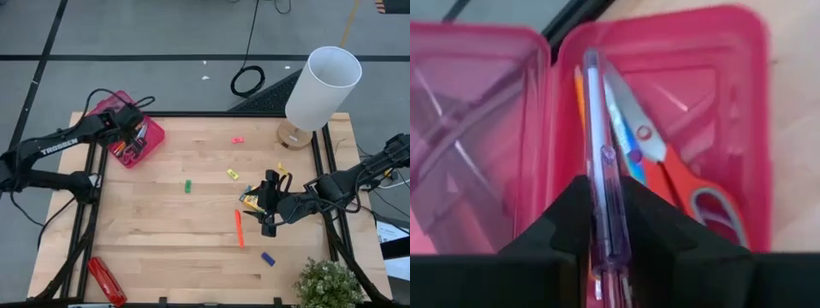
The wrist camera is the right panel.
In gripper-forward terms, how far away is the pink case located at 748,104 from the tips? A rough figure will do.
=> Ignoring sideways offset, the pink case located at 748,104 is ahead of the fingertips along the gripper's pointing direction by 0.11 m.
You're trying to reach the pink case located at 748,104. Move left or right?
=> To line up with the pink case located at 748,104, the gripper must shift right.
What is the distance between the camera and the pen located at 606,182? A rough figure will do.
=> The pen located at 606,182 is at a depth of 0.10 m.
